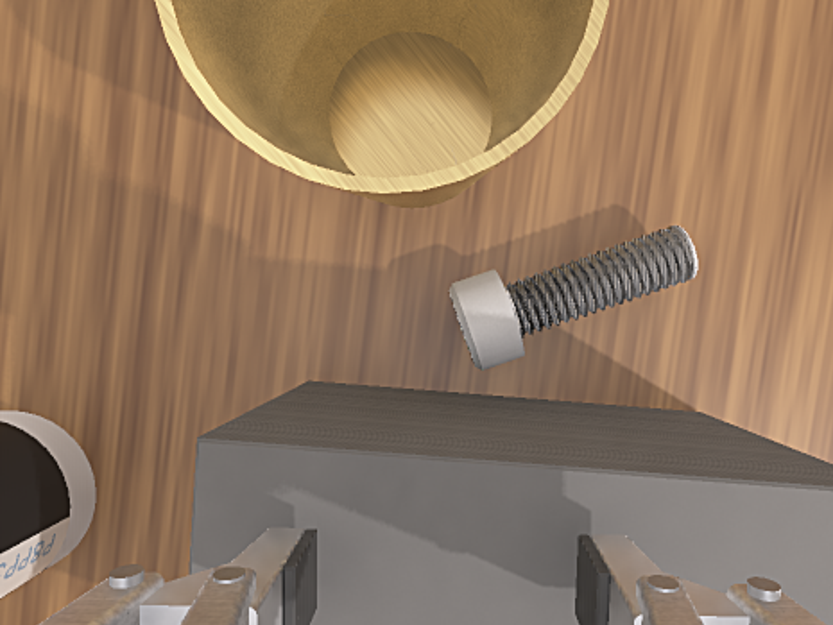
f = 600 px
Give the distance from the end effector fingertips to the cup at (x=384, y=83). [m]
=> 0.165 metres from the fingertips.
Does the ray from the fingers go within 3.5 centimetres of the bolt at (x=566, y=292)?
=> No.
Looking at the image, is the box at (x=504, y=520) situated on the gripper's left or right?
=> I'd say right.
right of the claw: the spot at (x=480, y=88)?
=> Yes.
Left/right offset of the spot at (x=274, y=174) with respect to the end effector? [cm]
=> 6.2 centimetres left, more or less.
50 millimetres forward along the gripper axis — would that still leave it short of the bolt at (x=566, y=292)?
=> Yes.
